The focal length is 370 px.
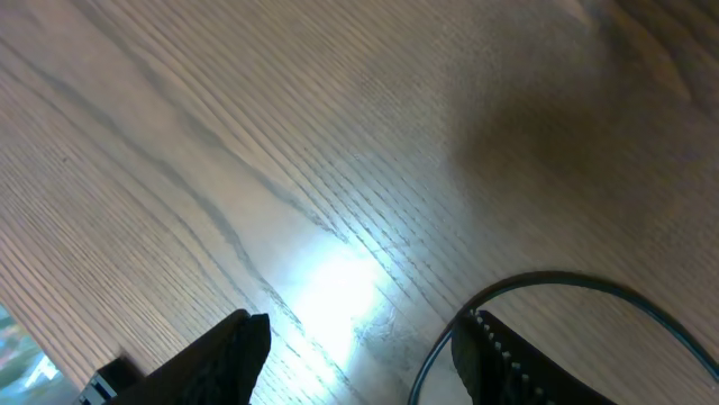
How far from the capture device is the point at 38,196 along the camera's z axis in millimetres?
294

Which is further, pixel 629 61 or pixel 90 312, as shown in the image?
pixel 90 312

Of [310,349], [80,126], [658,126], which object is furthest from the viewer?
[80,126]

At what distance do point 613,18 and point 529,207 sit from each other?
107 millimetres

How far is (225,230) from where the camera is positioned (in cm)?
25.6

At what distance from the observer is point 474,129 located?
0.689ft

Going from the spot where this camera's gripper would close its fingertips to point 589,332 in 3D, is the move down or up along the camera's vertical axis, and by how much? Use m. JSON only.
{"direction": "down", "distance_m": 0.040}

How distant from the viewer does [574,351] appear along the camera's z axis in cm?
20.9

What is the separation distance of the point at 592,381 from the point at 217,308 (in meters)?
0.246

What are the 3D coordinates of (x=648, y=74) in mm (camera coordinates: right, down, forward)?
(148, -67, 187)

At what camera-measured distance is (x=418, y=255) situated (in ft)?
0.739

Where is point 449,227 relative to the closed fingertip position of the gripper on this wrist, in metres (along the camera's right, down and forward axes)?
(0.053, -0.019, 0.124)

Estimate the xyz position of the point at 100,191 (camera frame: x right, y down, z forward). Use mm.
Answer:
(-202, -9, 279)

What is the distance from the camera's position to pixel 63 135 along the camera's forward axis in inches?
11.09

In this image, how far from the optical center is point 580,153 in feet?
0.650

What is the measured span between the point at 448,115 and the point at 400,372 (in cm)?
16.5

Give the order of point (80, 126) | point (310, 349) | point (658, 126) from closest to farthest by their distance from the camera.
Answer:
point (658, 126) → point (310, 349) → point (80, 126)

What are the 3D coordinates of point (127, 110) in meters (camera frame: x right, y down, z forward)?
(-0.173, -0.068, 0.265)

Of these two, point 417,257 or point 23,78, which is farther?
point 23,78

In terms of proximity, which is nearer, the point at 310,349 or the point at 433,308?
the point at 433,308

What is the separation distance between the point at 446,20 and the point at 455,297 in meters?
0.163

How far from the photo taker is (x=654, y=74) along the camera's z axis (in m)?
0.186

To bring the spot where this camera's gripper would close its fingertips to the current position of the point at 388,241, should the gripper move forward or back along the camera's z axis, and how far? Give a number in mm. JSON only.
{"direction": "forward", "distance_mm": 134}

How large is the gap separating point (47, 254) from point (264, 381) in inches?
12.63

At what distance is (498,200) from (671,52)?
0.112 m

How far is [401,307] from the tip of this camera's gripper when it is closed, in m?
0.142

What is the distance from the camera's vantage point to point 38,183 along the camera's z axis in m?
0.293
